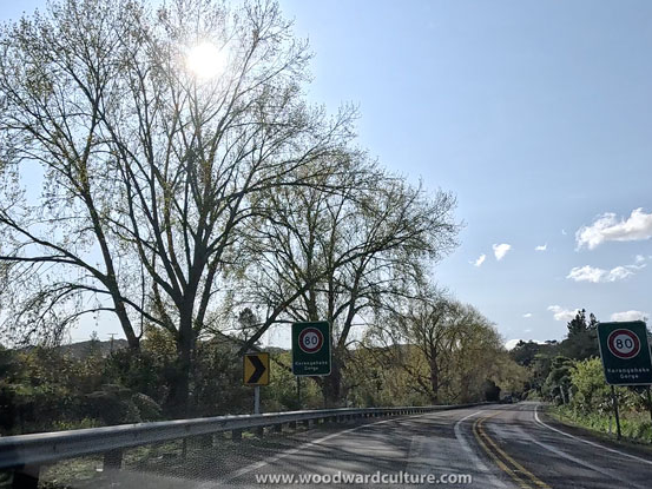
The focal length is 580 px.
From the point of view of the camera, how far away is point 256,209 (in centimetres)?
2616

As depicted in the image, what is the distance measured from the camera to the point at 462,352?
248 ft

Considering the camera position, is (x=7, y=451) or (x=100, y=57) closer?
(x=7, y=451)

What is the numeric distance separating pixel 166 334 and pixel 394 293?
43.6 ft

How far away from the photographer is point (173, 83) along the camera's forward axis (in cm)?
2438

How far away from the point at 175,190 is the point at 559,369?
59562mm

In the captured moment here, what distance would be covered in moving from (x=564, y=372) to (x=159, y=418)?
57.5 meters

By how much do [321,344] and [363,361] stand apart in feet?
56.2

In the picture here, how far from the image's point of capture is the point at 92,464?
9.90 meters

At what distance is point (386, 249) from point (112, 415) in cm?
1650

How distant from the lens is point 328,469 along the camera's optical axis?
31.0ft

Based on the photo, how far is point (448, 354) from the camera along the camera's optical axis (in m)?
76.5

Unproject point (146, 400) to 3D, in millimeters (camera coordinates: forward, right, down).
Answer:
(19865, -5980, 5224)

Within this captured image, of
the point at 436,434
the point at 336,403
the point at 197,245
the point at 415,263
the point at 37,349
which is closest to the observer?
the point at 436,434

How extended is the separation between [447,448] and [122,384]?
1296 centimetres

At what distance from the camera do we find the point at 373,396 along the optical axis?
4336cm

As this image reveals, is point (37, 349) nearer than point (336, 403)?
Yes

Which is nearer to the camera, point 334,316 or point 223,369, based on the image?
point 223,369

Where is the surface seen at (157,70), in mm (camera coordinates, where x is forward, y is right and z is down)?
(23516, -6666, -6929)

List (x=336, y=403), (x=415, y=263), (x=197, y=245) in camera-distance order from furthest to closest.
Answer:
(x=336, y=403) > (x=415, y=263) > (x=197, y=245)

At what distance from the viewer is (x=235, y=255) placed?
92.9 feet

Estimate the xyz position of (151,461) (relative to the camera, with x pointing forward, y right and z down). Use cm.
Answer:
(1053, -309, 386)

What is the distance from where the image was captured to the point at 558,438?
16.9m
